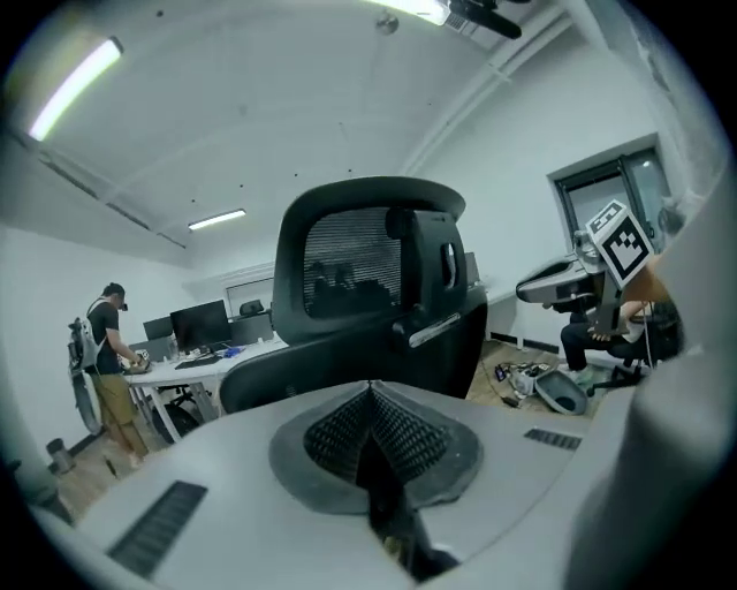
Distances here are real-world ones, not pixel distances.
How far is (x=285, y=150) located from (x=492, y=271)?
3.67 m

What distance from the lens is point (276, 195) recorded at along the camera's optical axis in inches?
132.86

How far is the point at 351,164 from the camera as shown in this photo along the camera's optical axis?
3.00m

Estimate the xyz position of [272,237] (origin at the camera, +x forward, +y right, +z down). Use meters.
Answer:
(3.983, -2.460, -1.471)

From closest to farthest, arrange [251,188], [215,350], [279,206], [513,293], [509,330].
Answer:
[215,350] < [513,293] < [509,330] < [251,188] < [279,206]

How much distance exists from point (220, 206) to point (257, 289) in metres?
2.22

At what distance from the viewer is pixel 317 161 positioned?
2.74 m

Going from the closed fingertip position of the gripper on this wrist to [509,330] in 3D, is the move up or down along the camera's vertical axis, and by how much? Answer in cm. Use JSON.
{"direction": "down", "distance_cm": 39.3}

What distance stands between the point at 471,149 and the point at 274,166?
3.23 meters

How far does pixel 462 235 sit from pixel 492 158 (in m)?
1.13

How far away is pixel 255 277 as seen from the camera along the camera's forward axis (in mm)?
3988

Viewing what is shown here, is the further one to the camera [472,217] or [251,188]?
[251,188]

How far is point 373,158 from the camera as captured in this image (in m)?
2.94

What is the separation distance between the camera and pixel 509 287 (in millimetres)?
1650

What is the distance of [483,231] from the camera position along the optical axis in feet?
6.51

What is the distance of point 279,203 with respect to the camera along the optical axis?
3702 millimetres

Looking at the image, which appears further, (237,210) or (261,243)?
(261,243)

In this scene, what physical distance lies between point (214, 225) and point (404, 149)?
4874 millimetres

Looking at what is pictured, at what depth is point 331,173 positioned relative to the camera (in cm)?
316.8

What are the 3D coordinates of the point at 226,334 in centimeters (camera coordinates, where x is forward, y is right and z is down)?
(123.8, -123.2, 33.9)

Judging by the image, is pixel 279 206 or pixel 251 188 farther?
pixel 279 206

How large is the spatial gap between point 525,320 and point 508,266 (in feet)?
2.22

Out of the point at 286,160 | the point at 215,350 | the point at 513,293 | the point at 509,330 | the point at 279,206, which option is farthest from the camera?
the point at 279,206

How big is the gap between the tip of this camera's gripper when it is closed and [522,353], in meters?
2.36

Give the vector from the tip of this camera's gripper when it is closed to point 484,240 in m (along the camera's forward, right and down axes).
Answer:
(1.888, 1.516, -0.786)

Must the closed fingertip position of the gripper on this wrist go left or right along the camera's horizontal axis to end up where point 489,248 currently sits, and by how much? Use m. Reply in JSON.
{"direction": "right", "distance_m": 1.556}

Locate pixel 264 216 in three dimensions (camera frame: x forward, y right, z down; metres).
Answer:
(3.850, -2.688, -2.048)
